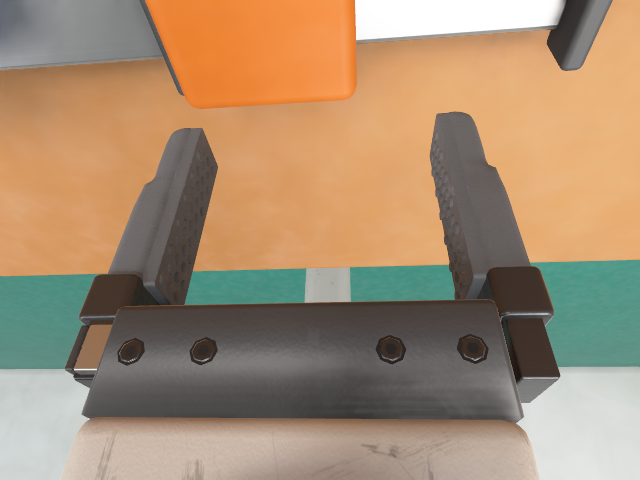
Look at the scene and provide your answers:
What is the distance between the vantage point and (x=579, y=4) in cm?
17.1

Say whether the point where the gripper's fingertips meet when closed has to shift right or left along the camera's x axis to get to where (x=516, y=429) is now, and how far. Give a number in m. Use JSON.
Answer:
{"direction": "right", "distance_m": 0.028}

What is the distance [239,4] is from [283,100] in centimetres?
4.1

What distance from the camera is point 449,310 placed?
69mm

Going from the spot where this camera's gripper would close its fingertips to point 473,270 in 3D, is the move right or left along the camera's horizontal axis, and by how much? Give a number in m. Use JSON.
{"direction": "right", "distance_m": 0.033}

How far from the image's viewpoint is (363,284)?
2106mm

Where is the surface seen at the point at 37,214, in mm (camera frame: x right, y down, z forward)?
(-248, -22, 357)

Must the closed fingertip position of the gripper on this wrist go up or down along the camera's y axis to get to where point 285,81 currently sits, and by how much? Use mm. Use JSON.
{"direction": "up", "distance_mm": 34}

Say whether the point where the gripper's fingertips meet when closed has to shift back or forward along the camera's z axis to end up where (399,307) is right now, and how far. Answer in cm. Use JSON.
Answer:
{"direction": "back", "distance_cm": 5.6}

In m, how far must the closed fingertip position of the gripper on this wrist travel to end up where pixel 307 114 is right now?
0.146

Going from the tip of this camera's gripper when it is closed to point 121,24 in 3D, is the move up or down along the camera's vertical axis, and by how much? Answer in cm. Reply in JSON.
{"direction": "up", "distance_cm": 7.2}

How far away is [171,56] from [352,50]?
0.231 feet

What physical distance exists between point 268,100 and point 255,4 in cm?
3.9

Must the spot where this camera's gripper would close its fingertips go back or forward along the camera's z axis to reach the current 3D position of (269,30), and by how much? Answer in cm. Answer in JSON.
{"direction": "forward", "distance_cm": 2.2}

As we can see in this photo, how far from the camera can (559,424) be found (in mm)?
2807

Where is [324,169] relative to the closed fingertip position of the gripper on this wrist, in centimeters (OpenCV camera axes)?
(0.4, -2.2, 17.7)

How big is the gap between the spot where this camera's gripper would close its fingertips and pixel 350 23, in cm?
5.3

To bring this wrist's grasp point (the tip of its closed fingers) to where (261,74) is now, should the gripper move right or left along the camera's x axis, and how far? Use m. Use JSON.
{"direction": "left", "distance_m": 0.023}

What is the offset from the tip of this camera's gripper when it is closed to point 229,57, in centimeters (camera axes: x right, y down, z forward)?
(-3.5, -4.0, 3.0)

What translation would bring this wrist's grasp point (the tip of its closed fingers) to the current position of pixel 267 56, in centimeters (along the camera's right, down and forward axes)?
(-2.0, -4.0, 3.0)
